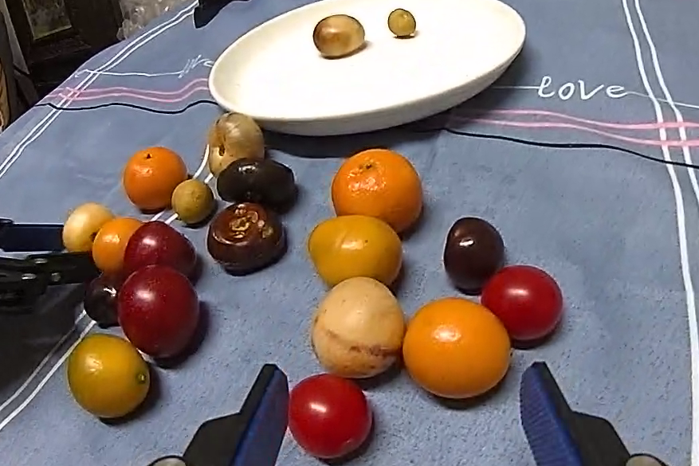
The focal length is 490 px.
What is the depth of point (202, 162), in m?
0.328
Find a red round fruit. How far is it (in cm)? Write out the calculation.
Location: (523, 295)
Edge pixels: (500, 270), (552, 332)
Apparent size = √((552 - 500)² + (332 - 270)²) = 81 px
Actual size ≈ 3.2 cm
Depth = focal length · actual size / apparent size = 490 · 3.2 / 81 = 19.4 cm
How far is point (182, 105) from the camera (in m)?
0.396
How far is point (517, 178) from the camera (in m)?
0.266
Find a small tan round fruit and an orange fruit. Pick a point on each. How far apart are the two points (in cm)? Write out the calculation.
Small tan round fruit: pixel (359, 325), depth ≈ 17.5 cm
Orange fruit: pixel (456, 350), depth ≈ 16.6 cm
Offset in the image plane ≈ 3.5 cm
Depth offset = 17.5 - 16.6 = 0.9 cm
Total distance = √(offset in the image plane² + depth offset²) = √(3.5² + 0.9²) = 3.6 cm
